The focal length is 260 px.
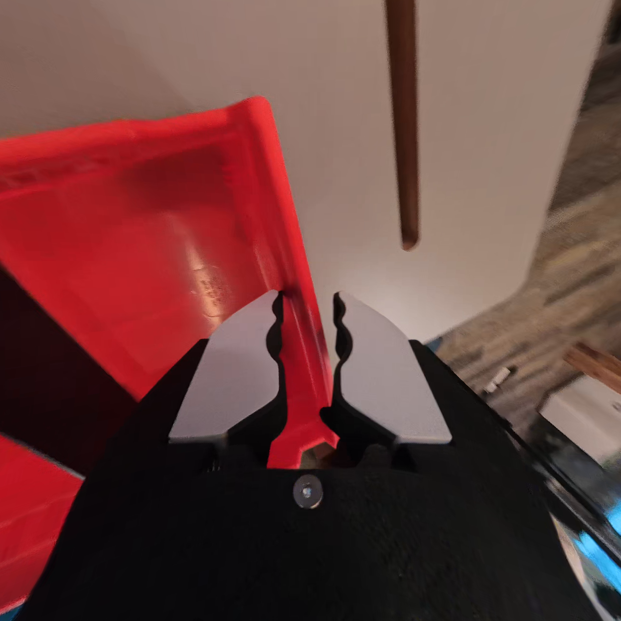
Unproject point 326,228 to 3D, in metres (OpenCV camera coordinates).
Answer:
(0.013, -0.066, 0.208)

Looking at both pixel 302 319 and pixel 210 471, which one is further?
pixel 302 319

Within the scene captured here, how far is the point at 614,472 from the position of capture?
2977 millimetres

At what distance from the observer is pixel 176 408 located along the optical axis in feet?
0.230

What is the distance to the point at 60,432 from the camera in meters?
0.140

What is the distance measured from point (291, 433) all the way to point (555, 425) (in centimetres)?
451.5

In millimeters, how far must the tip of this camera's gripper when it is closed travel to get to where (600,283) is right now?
2910

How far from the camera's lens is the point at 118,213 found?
0.153m

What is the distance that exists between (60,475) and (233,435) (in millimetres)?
245

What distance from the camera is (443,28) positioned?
0.160 meters

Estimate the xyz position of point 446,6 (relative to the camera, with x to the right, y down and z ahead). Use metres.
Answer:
(0.081, -0.180, 0.155)

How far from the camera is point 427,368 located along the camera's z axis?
3.24 inches

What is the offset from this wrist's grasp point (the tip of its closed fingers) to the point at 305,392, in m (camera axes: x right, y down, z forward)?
(-0.003, 0.077, 0.075)

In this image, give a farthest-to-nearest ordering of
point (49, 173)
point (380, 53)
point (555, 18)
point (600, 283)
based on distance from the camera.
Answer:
point (600, 283), point (555, 18), point (380, 53), point (49, 173)

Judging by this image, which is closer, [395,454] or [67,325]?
[395,454]

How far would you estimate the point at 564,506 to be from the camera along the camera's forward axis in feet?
3.563

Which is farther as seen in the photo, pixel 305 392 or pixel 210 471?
pixel 305 392

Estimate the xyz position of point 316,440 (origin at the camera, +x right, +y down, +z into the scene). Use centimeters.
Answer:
(0.5, 10.1, 20.3)

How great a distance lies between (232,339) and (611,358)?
11.672 ft

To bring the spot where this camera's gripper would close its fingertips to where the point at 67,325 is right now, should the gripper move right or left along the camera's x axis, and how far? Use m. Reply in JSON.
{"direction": "left", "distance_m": 0.159}

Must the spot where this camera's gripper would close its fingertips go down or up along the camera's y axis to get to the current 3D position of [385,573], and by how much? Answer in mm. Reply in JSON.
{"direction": "down", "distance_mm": 49}

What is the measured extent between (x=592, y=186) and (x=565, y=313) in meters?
1.143

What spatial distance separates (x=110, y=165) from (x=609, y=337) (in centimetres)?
425.4

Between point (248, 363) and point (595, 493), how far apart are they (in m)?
5.129

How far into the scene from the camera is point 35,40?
11.3 cm

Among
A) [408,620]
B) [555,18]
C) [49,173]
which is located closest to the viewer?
[408,620]

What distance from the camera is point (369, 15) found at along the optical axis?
0.146 metres
